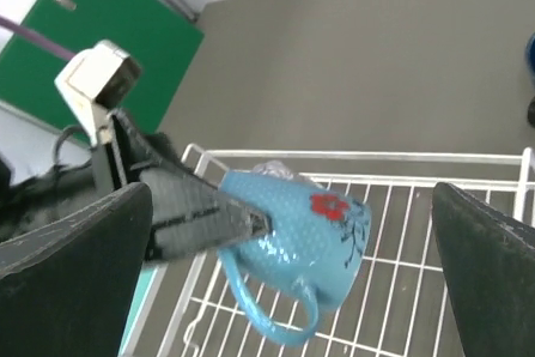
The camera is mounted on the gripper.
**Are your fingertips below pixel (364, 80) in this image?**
yes

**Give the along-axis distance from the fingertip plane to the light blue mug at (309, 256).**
0.049 m

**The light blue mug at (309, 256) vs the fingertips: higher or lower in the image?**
lower

